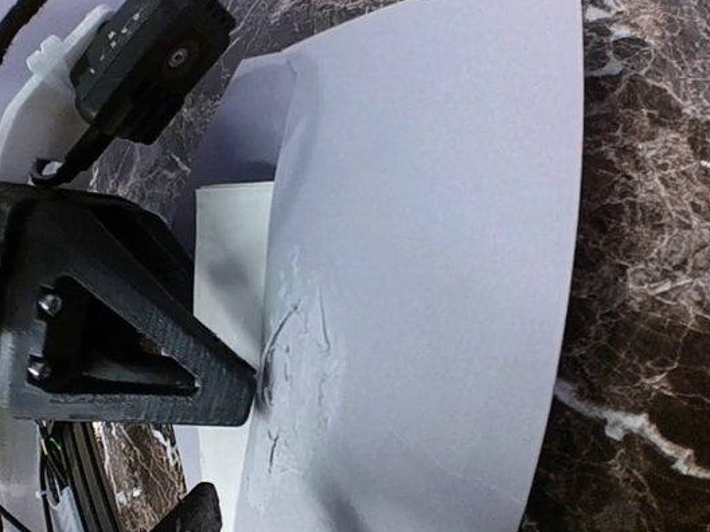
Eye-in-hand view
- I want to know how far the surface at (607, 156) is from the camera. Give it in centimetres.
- ~9.5 centimetres
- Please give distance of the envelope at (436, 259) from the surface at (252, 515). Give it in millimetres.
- ~103 millimetres
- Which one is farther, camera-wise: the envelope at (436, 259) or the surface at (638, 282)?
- the envelope at (436, 259)
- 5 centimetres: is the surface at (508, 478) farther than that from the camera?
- yes
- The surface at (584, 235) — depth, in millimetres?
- ~96 millimetres
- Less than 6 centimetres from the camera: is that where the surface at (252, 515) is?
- no
